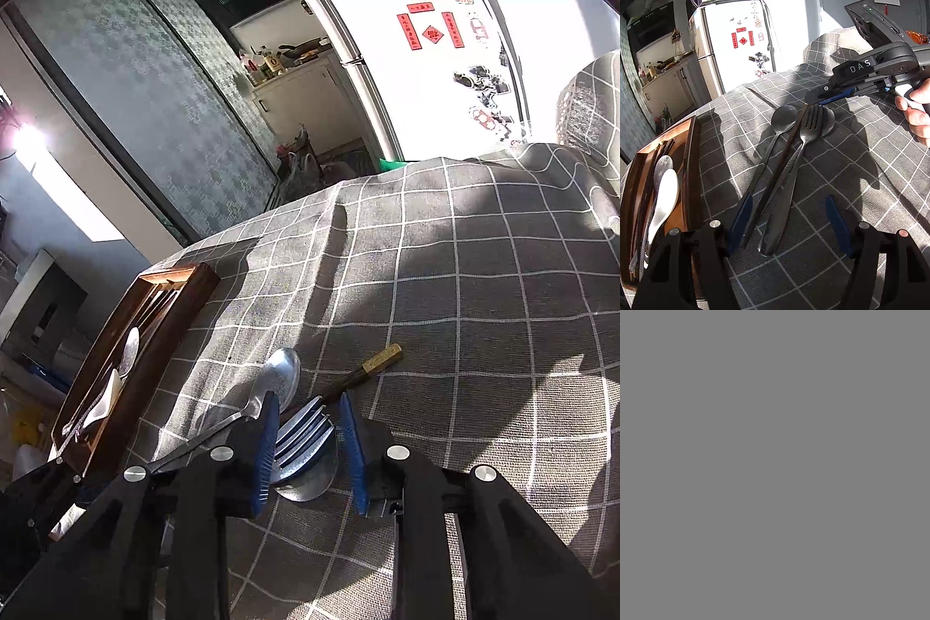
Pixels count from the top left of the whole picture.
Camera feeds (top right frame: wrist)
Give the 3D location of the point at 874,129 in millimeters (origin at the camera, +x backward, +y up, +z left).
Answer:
(-173, 38, -142)

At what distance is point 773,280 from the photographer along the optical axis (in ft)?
0.28

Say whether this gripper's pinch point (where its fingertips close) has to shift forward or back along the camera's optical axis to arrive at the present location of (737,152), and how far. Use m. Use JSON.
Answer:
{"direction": "forward", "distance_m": 0.055}

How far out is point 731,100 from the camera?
0.30 m

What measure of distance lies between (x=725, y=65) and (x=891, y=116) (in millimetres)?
786

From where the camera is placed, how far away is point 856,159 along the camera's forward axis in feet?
0.48

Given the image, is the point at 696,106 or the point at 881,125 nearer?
the point at 881,125

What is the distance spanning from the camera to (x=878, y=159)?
0.14 m

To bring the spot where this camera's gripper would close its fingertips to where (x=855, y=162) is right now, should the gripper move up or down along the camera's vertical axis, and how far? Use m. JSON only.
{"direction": "up", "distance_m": 0.029}

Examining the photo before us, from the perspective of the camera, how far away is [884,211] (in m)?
0.10

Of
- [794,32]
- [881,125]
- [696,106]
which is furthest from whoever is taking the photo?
[696,106]

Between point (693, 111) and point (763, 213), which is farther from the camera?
point (693, 111)

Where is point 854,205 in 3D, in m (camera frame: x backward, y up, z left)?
(-0.114, -0.046, -0.072)

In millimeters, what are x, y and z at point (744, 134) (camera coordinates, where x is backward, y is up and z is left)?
(-211, 31, 45)

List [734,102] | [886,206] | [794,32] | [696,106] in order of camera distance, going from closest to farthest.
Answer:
1. [886,206]
2. [734,102]
3. [794,32]
4. [696,106]

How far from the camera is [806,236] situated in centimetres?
10.6

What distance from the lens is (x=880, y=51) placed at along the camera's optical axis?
7.1 cm

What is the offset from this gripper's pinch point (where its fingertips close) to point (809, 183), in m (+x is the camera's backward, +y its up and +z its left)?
(-0.010, 0.009, -0.022)

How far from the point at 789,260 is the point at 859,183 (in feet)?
0.32

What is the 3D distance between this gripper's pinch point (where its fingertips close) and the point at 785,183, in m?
0.02

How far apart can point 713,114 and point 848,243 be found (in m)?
0.30

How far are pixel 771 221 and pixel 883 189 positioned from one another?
10.9 cm

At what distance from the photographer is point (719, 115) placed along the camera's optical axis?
268mm

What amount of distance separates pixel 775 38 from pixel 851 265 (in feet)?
3.39

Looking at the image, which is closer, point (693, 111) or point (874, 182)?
point (874, 182)

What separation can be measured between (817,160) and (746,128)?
12.0 cm

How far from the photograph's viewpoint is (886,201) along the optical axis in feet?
0.34
